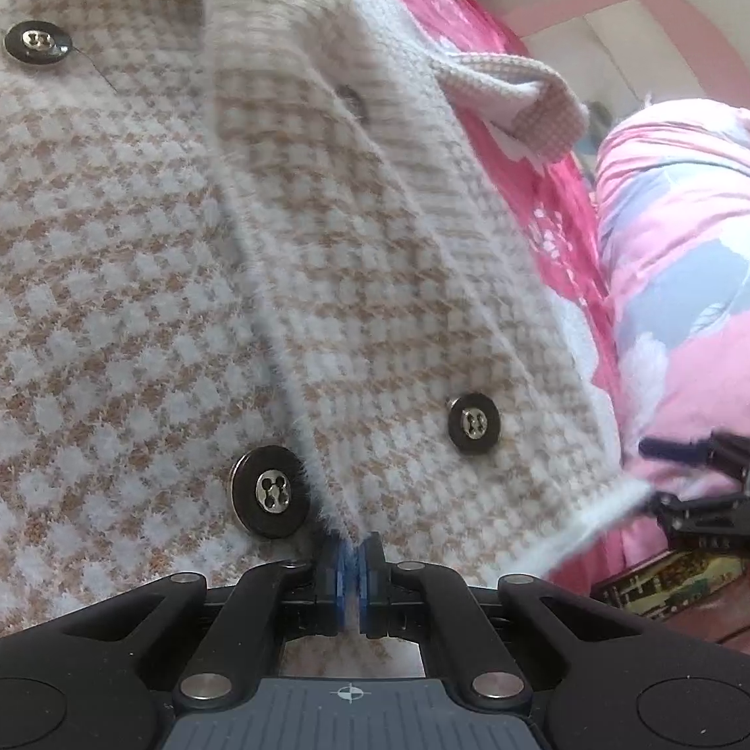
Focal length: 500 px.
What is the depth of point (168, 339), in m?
0.132
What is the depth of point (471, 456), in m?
0.190
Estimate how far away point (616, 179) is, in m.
0.709
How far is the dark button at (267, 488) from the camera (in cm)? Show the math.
True size ≈ 2.8 cm
Opposite edges: (261, 447), (276, 539)
Apparent size = √((276 − 261)² + (539 − 447)²) = 93 px
Depth = focal length × true size ÷ apparent size = 500 × 2.8 ÷ 93 = 15.1 cm
